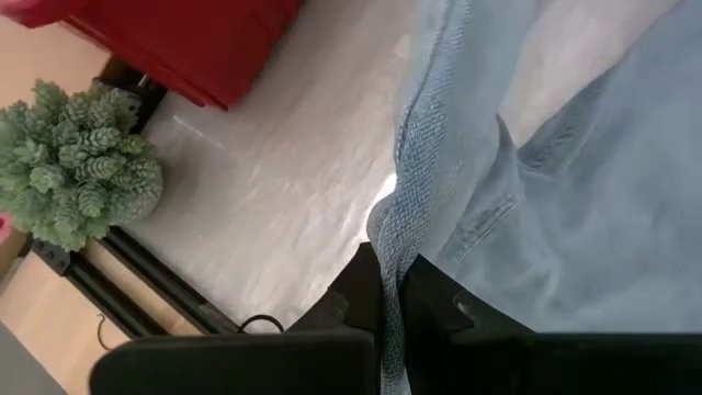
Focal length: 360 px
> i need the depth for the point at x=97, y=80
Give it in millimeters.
Approximately 442 millimeters.
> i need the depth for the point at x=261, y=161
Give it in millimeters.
Approximately 390 millimeters.
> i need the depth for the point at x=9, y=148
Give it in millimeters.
Approximately 288 millimeters.
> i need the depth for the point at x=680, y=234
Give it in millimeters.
Approximately 294 millimeters.
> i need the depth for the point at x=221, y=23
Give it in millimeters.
Approximately 311 millimeters.
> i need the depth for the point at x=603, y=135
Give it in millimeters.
Approximately 313 millimeters.
